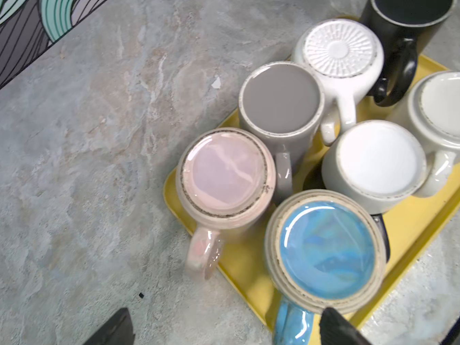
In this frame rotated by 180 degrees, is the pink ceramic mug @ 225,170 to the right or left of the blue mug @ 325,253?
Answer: right
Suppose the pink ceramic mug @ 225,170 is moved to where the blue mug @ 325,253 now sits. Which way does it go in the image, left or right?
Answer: right
